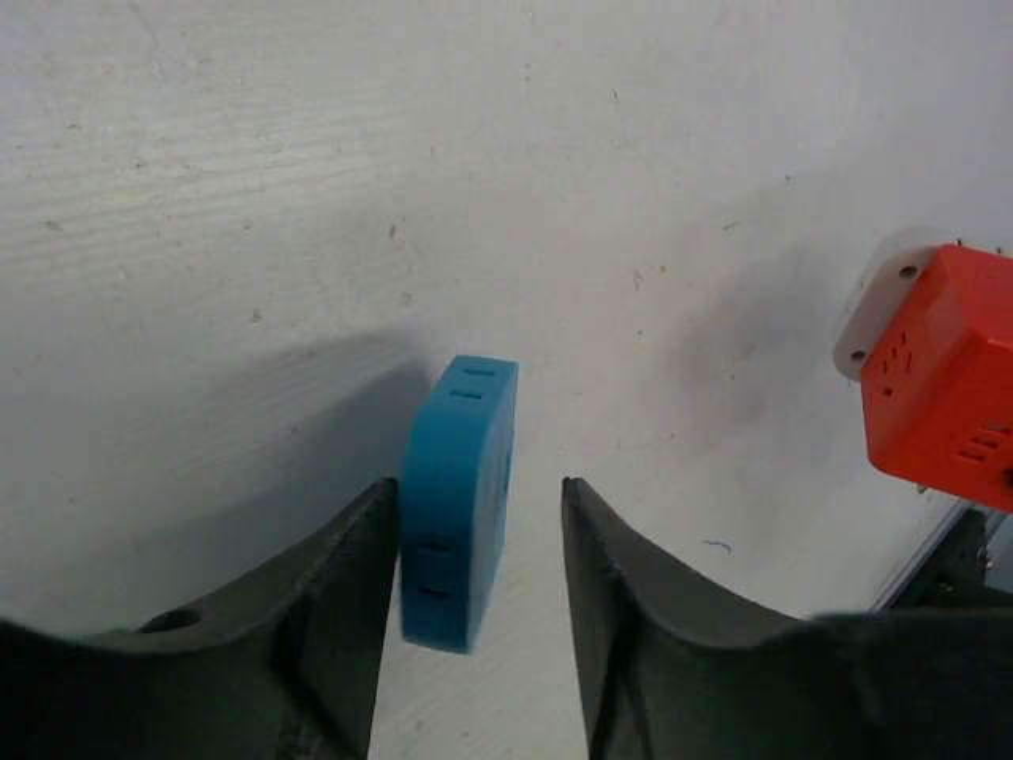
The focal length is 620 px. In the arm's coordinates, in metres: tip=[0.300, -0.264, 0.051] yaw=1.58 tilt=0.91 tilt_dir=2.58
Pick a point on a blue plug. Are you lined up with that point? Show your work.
Blue plug: at (455, 471)
Spot straight below the gripper: (482, 486)
Error right in the picture ~ -0.017 m
Error up in the picture ~ 0.009 m
Picture right, in the arm's axes = (cos(yaw), sin(yaw)) = (cos(1.58), sin(1.58)) = (-0.009, 1.000)
Picture up, in the arm's axes = (-sin(yaw), cos(yaw)) = (-1.000, -0.009)
Move = error right * picture right + error up * picture up = -0.017 * (-0.009, 1.000) + 0.009 * (-1.000, -0.009) = (-0.009, -0.017) m
New position = tip + move = (0.300, -0.264) + (-0.009, -0.017) = (0.291, -0.281) m
Distance to move = sqrt((-0.009)**2 + (-0.017)**2) = 0.019 m
Lined up (within 0.02 m)? 0.019 < 0.02, so yes
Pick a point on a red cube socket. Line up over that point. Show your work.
Red cube socket: at (937, 372)
Spot straight below the gripper: (482, 486)
Error right in the picture ~ 0.128 m
Error up in the picture ~ 0.025 m
Picture right, in the arm's axes = (cos(yaw), sin(yaw)) = (cos(1.58), sin(1.58)) = (-0.009, 1.000)
Picture up, in the arm's axes = (-sin(yaw), cos(yaw)) = (-1.000, -0.009)
Move = error right * picture right + error up * picture up = 0.128 * (-0.009, 1.000) + 0.025 * (-1.000, -0.009) = (-0.026, 0.128) m
New position = tip + move = (0.300, -0.264) + (-0.026, 0.128) = (0.274, -0.136) m
Distance to move = sqrt((-0.026)**2 + 0.128**2) = 0.131 m
Lined up before moving (within 0.02 m)? 0.131 >= 0.02, so no
